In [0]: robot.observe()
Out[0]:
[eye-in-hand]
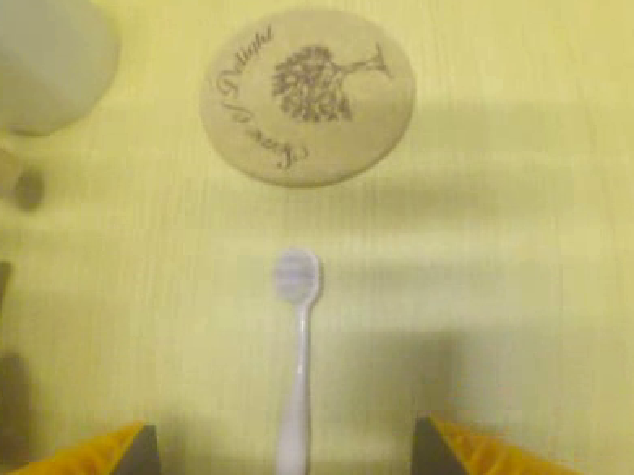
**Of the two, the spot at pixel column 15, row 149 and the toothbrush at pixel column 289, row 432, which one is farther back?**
the spot at pixel column 15, row 149

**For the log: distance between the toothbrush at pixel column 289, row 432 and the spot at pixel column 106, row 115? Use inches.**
6.7 inches

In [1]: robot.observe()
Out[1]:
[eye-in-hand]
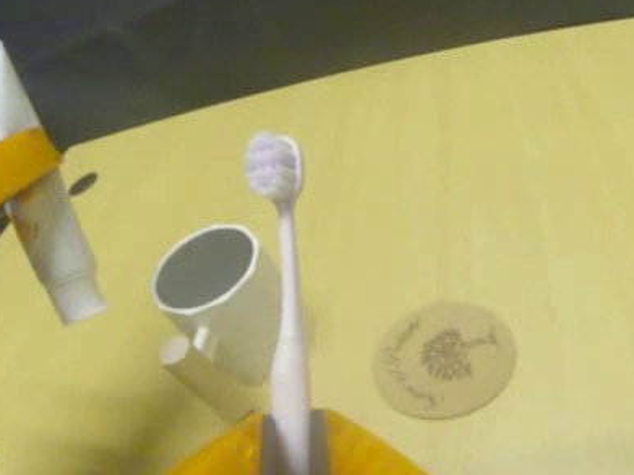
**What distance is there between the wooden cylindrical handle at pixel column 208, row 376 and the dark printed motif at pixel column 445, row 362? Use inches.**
5.6 inches

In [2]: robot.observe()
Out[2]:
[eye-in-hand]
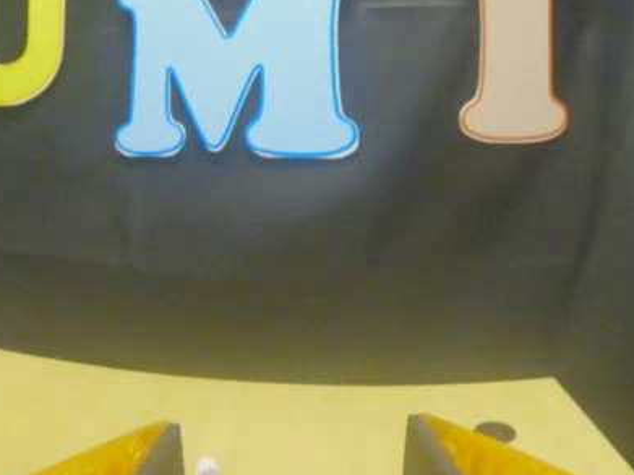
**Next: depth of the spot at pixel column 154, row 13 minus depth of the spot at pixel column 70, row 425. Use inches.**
4.3 inches

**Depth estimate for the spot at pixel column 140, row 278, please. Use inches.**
29.7 inches

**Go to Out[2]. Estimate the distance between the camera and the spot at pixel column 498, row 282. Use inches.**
26.7 inches

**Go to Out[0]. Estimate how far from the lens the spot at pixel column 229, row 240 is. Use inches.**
7.8 inches

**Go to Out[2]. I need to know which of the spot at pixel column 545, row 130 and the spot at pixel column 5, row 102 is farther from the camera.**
the spot at pixel column 5, row 102

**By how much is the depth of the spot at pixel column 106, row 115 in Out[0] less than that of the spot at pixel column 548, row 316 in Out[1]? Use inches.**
3.6 inches

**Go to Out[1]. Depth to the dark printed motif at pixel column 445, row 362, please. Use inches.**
12.2 inches

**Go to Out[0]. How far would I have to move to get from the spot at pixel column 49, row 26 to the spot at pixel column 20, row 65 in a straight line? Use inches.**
0.8 inches

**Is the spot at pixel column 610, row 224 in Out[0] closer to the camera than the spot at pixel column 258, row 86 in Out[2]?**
yes

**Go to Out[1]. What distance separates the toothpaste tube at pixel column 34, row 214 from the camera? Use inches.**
8.0 inches

